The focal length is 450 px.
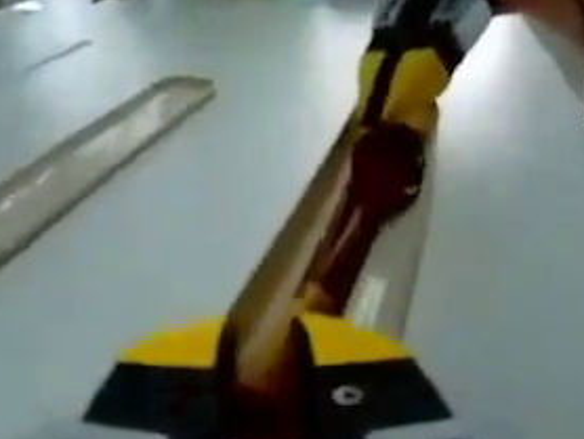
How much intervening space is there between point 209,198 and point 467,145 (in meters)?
0.164

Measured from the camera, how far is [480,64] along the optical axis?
1.316ft

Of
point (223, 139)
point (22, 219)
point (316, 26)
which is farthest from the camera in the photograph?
point (316, 26)

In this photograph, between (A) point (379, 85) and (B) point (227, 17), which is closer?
(A) point (379, 85)

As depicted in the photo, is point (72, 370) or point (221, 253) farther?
point (221, 253)

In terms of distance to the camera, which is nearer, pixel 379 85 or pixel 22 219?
pixel 22 219

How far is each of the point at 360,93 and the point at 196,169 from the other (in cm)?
10.6

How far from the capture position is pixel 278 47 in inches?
17.58

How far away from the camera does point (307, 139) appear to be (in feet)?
0.900

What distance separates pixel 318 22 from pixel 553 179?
1.361 feet

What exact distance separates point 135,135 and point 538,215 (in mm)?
253

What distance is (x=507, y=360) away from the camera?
14.0 cm

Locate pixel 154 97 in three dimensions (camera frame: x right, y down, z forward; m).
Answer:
(-0.112, -0.097, 0.336)

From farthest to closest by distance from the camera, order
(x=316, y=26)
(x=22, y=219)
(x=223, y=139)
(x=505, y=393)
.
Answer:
1. (x=316, y=26)
2. (x=223, y=139)
3. (x=22, y=219)
4. (x=505, y=393)

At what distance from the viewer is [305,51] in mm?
434

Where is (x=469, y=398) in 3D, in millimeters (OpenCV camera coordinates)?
(58, 62, 130)

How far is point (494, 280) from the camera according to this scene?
0.172 m

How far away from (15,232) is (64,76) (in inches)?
10.46

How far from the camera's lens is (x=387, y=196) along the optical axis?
204 mm

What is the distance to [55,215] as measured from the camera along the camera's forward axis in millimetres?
207

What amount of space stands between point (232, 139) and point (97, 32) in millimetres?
420

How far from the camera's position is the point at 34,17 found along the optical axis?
70.1cm

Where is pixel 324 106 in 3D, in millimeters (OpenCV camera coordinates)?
(24, -83, 316)
